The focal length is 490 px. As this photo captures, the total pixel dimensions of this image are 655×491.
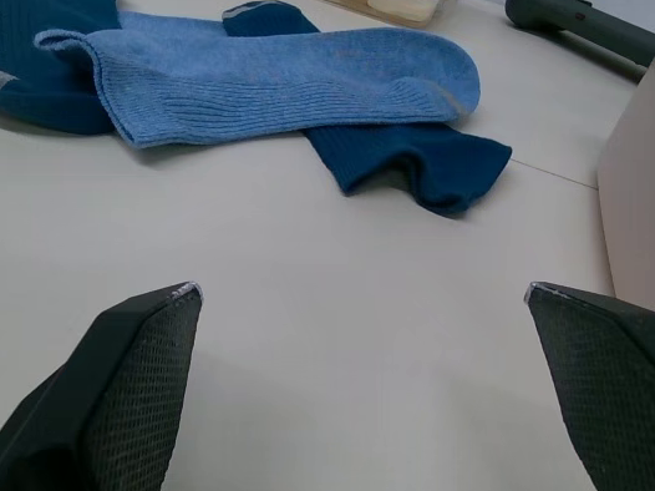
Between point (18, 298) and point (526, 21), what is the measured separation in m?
0.51

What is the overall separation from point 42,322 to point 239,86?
15.3cm

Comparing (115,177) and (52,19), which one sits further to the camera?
(52,19)

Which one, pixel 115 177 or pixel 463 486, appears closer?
pixel 463 486

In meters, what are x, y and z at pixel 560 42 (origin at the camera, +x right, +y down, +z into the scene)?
(0.242, -0.210, 0.500)

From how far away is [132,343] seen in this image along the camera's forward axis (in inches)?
2.66

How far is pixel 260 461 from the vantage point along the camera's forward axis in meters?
0.11

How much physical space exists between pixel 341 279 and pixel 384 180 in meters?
0.07

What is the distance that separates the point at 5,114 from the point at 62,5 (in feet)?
0.29

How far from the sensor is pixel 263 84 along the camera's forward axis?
24.3 centimetres

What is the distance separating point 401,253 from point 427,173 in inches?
1.80

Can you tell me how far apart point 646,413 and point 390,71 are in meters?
0.26

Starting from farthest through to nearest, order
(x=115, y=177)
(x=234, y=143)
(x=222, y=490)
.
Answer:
(x=234, y=143) > (x=115, y=177) > (x=222, y=490)

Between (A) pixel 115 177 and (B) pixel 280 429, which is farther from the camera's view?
(A) pixel 115 177

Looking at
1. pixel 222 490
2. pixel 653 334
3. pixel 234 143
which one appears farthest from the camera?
pixel 234 143

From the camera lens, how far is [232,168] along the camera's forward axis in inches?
7.70

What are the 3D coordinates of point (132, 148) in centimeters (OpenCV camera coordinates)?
(-7.7, -3.8, 19.0)

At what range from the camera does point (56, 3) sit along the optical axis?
242 mm

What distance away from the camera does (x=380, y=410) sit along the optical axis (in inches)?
5.02

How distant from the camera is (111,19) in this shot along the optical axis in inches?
10.44

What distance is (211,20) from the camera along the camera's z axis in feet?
1.00

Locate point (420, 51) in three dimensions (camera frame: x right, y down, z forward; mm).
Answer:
(56, -117, 292)

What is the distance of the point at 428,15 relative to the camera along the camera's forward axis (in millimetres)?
401
